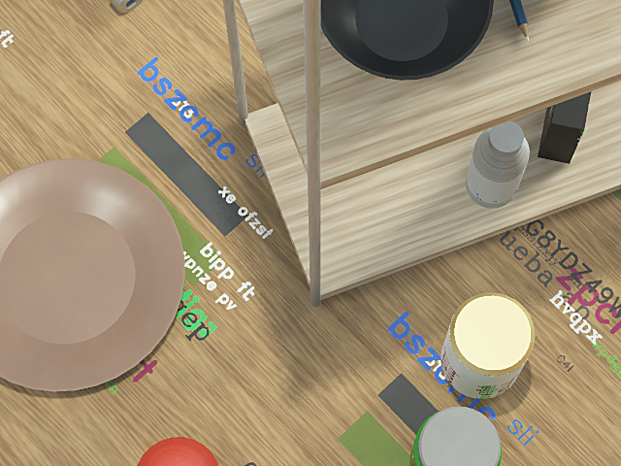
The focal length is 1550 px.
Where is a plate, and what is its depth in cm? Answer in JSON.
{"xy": [82, 274], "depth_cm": 146.7}
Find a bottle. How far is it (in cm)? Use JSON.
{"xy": [497, 165], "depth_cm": 137.8}
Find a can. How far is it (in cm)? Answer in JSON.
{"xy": [487, 345], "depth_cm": 133.5}
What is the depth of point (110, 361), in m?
1.430
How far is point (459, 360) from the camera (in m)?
1.338
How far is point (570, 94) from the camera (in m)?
1.168
